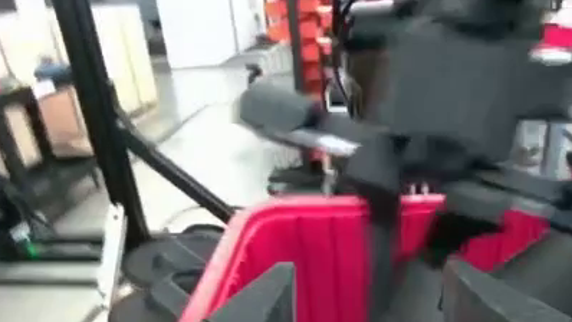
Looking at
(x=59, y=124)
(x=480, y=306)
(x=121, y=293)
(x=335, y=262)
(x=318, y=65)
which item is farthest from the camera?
(x=59, y=124)

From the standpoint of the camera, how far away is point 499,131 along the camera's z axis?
163 millimetres

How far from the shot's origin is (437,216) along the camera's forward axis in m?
0.199

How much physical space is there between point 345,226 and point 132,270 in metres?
0.409

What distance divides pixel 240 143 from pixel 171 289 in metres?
3.312

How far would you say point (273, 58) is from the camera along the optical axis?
2865 mm

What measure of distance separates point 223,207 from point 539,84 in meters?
0.612

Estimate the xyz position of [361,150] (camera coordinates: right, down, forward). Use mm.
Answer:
(34, -5, 206)

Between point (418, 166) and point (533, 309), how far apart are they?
12.8cm

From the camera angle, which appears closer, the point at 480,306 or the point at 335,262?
the point at 480,306

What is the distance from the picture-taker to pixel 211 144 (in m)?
3.929

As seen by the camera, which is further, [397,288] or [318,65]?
[318,65]

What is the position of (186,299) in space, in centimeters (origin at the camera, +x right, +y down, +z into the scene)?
(-12.8, 17.9, 59.5)

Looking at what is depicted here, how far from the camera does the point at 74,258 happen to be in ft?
2.634

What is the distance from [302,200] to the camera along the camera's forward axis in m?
0.462

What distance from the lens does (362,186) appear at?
7.96 inches

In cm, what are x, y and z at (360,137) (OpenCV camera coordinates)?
(3.5, -1.1, 21.5)

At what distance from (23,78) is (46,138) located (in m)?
0.473

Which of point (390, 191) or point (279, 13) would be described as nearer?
point (390, 191)

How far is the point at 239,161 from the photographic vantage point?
11.504 feet

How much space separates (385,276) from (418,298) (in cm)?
2.1

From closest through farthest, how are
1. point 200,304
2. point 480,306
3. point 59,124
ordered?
point 480,306 → point 200,304 → point 59,124

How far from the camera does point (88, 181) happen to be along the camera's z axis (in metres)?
3.510
